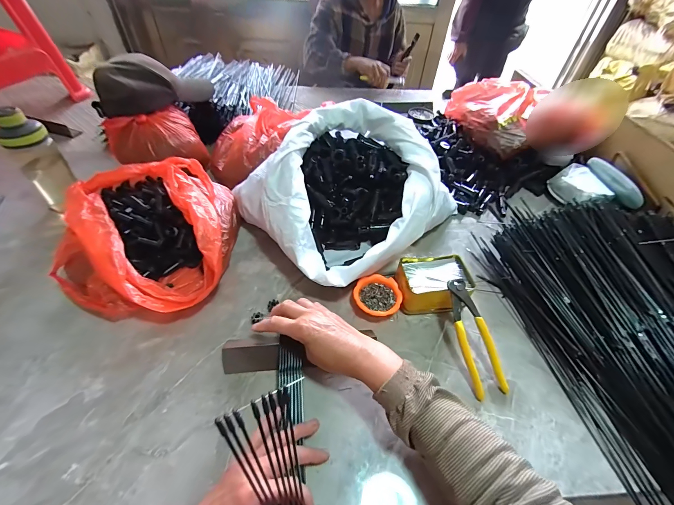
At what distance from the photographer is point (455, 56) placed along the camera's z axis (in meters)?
2.11

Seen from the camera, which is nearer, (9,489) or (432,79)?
(9,489)

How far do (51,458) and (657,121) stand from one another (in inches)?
110.86

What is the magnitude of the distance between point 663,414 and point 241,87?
1186mm

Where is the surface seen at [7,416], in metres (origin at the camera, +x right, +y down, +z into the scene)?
(-0.411, 0.205, 0.379)

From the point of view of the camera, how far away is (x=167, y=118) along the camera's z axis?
694 mm

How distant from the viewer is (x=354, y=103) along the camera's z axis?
0.61 meters

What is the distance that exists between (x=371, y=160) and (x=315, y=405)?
43.3 cm

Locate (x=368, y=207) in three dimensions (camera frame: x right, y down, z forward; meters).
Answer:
(0.058, -0.084, 0.562)

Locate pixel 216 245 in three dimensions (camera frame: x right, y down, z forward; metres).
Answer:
(-0.194, -0.011, 0.489)

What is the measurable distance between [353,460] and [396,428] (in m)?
0.08

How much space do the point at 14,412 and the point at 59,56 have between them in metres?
1.10

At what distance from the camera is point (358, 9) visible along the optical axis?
1.27m

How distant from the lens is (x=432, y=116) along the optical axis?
1.03 m

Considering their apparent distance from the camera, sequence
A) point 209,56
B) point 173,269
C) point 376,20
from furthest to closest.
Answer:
1. point 376,20
2. point 209,56
3. point 173,269

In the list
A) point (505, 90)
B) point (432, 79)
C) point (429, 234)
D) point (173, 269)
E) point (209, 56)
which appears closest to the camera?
point (173, 269)

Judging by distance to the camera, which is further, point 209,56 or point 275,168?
point 209,56

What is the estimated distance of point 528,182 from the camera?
78.6cm

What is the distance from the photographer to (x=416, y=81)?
2098 mm

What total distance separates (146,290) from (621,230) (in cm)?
80.5

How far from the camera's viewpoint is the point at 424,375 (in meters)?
0.35

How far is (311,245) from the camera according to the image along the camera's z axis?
1.717ft

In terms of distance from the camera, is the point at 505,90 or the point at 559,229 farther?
the point at 505,90
